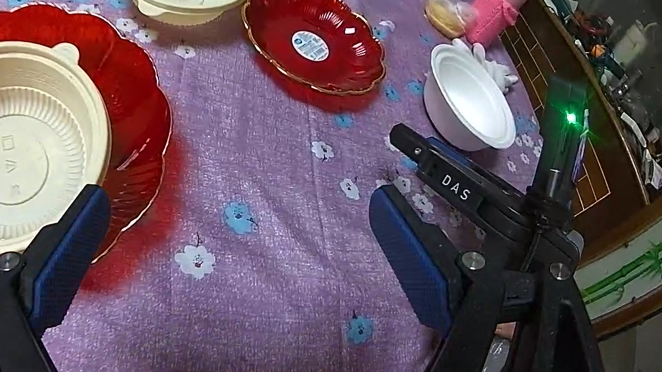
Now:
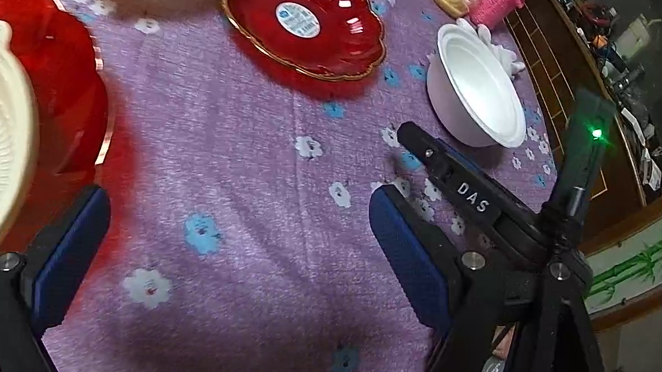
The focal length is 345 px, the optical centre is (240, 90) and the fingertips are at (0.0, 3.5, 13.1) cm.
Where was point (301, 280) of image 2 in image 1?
[320, 257]
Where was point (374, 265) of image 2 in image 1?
[381, 247]
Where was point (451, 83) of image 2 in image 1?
[443, 96]
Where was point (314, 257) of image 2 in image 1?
[330, 238]
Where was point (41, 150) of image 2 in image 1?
[111, 150]
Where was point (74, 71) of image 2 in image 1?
[133, 87]
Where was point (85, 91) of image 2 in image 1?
[141, 103]
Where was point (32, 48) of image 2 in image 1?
[95, 67]
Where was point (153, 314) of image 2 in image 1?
[199, 283]
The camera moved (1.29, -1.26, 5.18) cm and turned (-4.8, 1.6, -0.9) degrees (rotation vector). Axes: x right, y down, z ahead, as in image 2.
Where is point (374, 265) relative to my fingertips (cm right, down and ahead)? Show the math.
Same point in image 1: (381, 247)
Lens distortion: large, but it has little effect on this depth
Corrected for the turn = (381, 247) rotated by (4.8, -1.6, 0.9) degrees = (363, 214)
Parallax in y = 214 − 265 = -51 px
Pixels from centre = 214 − 90 = 124 px
Depth = (focal length × move down − pixels from centre × move ahead) / parallax = (345 × (-1.26) − 124 × 5.18) / (-51) = (-434.7 − 642.32) / (-51) = -1077.02 / (-51) = 21.1 cm
Right of the camera ≈ 9.7 cm
Down from the camera ≈ 12.5 cm
From the fingertips = (right, down, depth) − fingertips = (9.7, 12.5, 21.1) − (0.0, 3.5, 13.1) = (9.7, 9.0, 8.0) cm
Is that point where the fingertips would close? no
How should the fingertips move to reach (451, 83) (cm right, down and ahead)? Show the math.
Same point in image 1: (443, 96)
Lens distortion: large, but it has little effect on this depth
Corrected for the turn = (443, 96) rotated by (4.8, -1.6, 0.9) degrees = (431, 70)
Parallax in x = 431 − 451 = -20 px
Pixels from centre = 431 − 240 = 191 px
Depth = (focal length × move right − pixels from centre × move ahead) / parallax = (345 × 1.29 − 191 × 5.18) / (-20) = (445.05 − 989.38) / (-20) = -544.33 / (-20) = 27.2 cm
Right of the camera ≈ 19.2 cm
Down from the camera ≈ -0.6 cm
From the fingertips = (right, down, depth) − fingertips = (19.2, -0.6, 27.2) − (0.0, 3.5, 13.1) = (19.2, -4.1, 14.1) cm
Is that point where the fingertips would close? no
